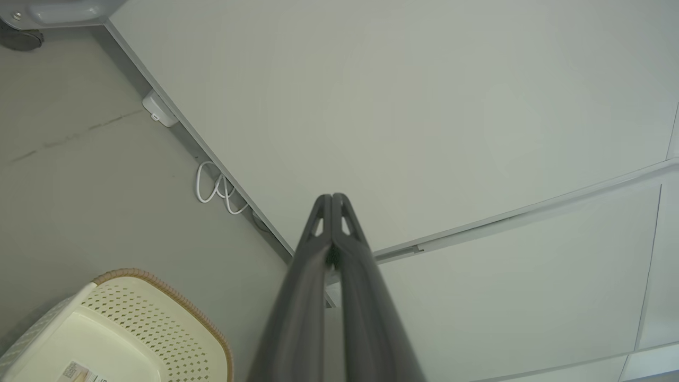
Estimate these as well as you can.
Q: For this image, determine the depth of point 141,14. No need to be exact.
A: 54cm
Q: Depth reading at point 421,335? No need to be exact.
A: 118cm
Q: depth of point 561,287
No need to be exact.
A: 96cm
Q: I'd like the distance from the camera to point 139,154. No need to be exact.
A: 60cm
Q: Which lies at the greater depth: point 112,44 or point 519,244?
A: point 519,244
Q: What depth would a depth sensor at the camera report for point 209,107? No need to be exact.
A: 65cm
